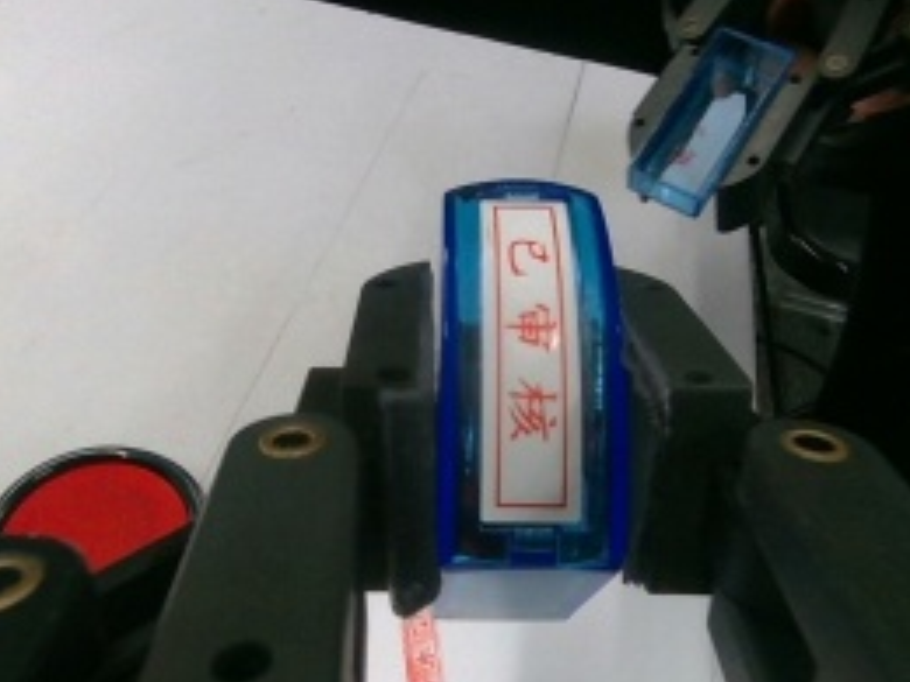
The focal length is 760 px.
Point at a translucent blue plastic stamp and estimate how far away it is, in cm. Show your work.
Pixel: (691, 148)
Opposite edges: (659, 201), (756, 43)
Size in the image = sqrt((756 - 659)^2 + (201 - 43)^2) = 185 px
Physical size: about 5.2 cm
Distance from the camera = focal length * physical size / size in the image = 760 * 5.2 / 185 = 21.4 cm
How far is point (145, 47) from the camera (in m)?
0.433
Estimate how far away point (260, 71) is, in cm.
43.4
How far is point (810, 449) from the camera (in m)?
0.082
